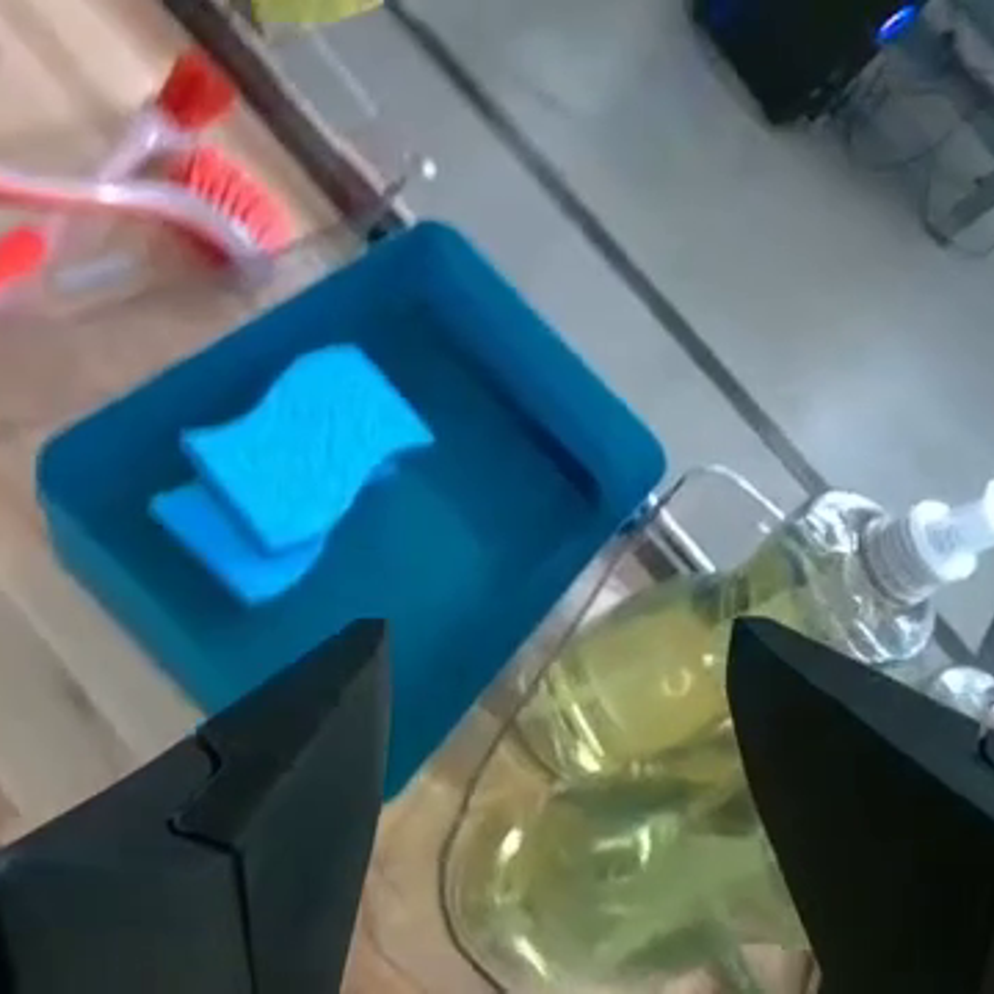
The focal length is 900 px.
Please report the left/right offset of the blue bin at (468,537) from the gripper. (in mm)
Left by 23 millimetres.

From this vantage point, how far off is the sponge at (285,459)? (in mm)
401 millimetres.

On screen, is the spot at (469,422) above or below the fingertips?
Above.

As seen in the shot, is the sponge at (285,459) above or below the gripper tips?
Above.

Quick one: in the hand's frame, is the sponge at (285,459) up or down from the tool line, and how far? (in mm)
Down by 70 millimetres.

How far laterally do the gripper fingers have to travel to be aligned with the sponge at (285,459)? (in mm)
Left by 103 millimetres.

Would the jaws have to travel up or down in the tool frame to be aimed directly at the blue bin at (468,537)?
Down.

